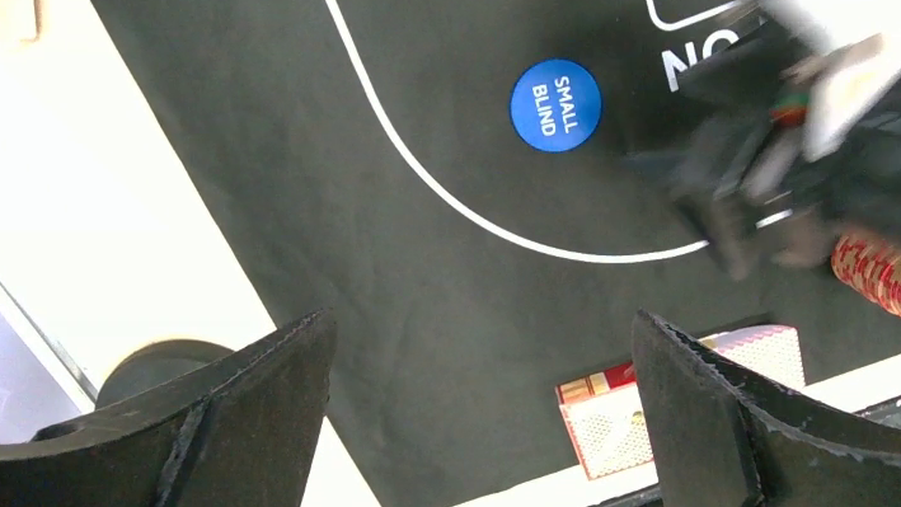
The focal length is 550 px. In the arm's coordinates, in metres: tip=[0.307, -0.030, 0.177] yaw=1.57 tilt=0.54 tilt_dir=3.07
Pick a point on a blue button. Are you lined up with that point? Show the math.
Blue button: pixel (554, 94)
Where the gripper would land: (482, 185)
Offset right in the picture ≈ 0.039 m
Offset up in the picture ≈ 0.051 m
Picture right, in the arm's axes = (cos(yaw), sin(yaw)) = (cos(1.57), sin(1.57)) = (0.001, 1.000)
Picture up, in the arm's axes = (-sin(yaw), cos(yaw)) = (-1.000, 0.001)
Move = offset right × picture right + offset up × picture up = 0.039 × (0.001, 1.000) + 0.051 × (-1.000, 0.001) = (-0.051, 0.039) m
Target = tip + move = (0.307, -0.030) + (-0.051, 0.039) = (0.256, 0.009) m
Length of the move = √((-0.051)² + 0.039²) = 0.064 m
Lined up (within 0.02 m)? 0.064 ≥ 0.02, so no
